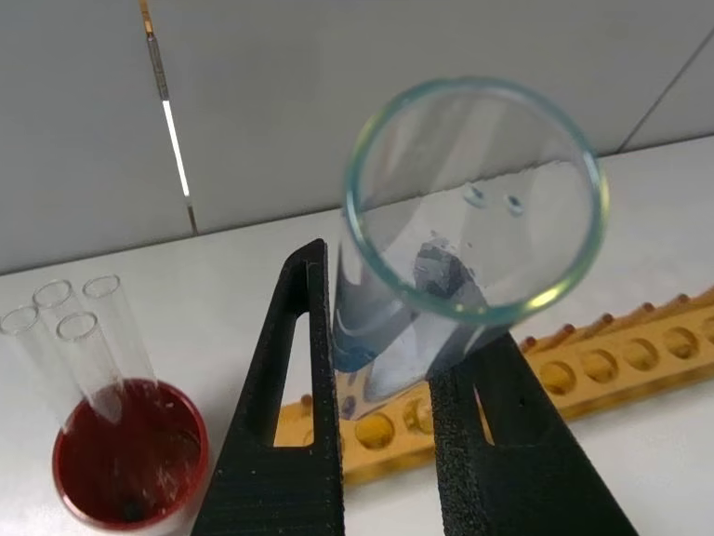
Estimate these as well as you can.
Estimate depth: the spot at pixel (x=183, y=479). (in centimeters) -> About 35.2 centimetres
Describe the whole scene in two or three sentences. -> A black two-fingered gripper holds a clear glass vessel with a round open rim above a white surface. Behind it lies a yellowish rack with round holes and a row of pegs, and to the left a red container has clear glass tubes standing in it. A grey panelled wall runs along the back.
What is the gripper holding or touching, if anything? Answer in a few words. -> A clear glass tube
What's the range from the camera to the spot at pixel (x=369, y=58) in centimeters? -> About 37.2 centimetres
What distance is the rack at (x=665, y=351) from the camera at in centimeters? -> About 39.0 centimetres
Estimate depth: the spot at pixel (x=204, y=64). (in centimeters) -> About 33.9 centimetres
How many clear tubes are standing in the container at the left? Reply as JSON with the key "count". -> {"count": 4}
